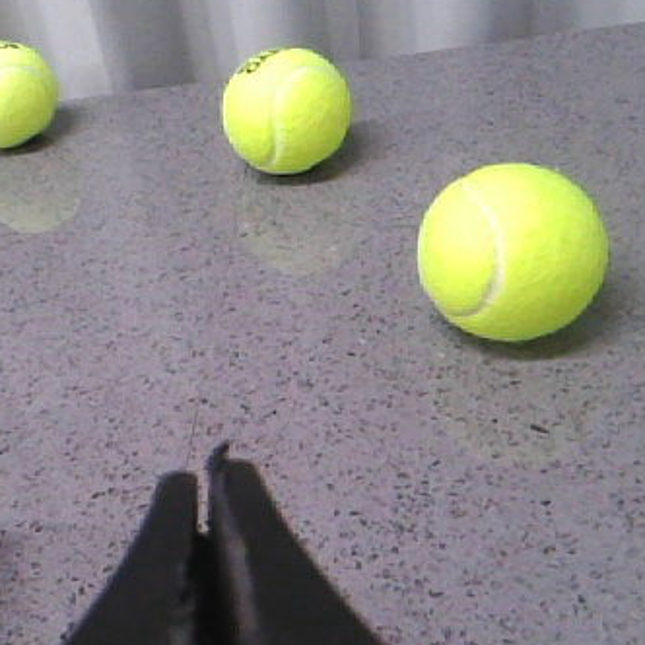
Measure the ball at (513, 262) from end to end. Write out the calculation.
True size: about 6.5 cm
Edges: (513, 164), (513, 340)
Apparent size = 340 - 164 = 176 px
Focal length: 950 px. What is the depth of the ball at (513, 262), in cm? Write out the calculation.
Depth = focal length * true size / apparent size = 950 * 6.5 / 176 = 35.1 cm
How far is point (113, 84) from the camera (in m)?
0.677
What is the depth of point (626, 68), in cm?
54.9
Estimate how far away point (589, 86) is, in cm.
54.2
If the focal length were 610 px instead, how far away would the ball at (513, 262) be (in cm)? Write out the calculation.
Depth = focal length * true size / apparent size = 610 * 6.5 / 176 = 22.5 cm
